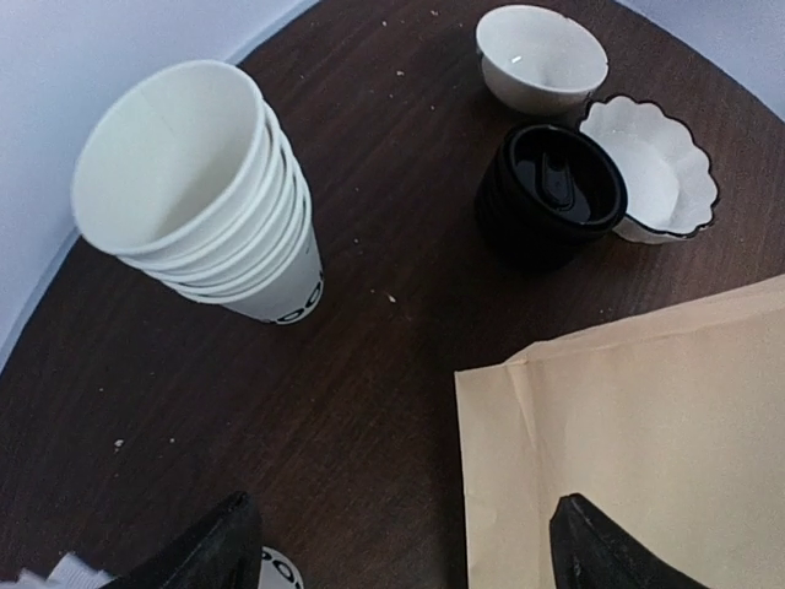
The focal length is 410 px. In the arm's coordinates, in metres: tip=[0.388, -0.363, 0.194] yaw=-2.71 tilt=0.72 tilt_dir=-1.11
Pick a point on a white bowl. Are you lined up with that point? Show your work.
White bowl: at (540, 55)
Going straight down, the gripper lands at: (412, 463)
Error right in the image ≈ 0.121 m
Error up in the image ≈ 0.349 m
Image right, in the arm's axes = (cos(yaw), sin(yaw)) = (cos(-2.71), sin(-2.71)) = (-0.908, -0.418)
Image up, in the arm's axes = (-sin(yaw), cos(yaw)) = (0.418, -0.908)
Move = error right × image right + error up × image up = 0.121 × (-0.908, -0.418) + 0.349 × (0.418, -0.908) = (0.036, -0.367) m
Target = tip + move = (0.388, -0.363) + (0.036, -0.367) = (0.424, -0.730) m
Distance to move = √(0.036² + (-0.367)²) = 0.369 m
Lined up (within 0.02 m)? 0.369 ≥ 0.02, so no
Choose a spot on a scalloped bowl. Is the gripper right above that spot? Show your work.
Scalloped bowl: at (650, 178)
Going straight down, the gripper lands at: (412, 463)
Error right in the image ≈ 0.213 m
Error up in the image ≈ 0.228 m
Image right, in the arm's axes = (cos(yaw), sin(yaw)) = (cos(-2.71), sin(-2.71)) = (-0.908, -0.418)
Image up, in the arm's axes = (-sin(yaw), cos(yaw)) = (0.418, -0.908)
Move = error right × image right + error up × image up = 0.213 × (-0.908, -0.418) + 0.228 × (0.418, -0.908) = (-0.098, -0.296) m
Target = tip + move = (0.388, -0.363) + (-0.098, -0.296) = (0.290, -0.659) m
Distance to move = √((-0.098)² + (-0.296)²) = 0.312 m
Lined up (within 0.02 m)? 0.312 ≥ 0.02, so no
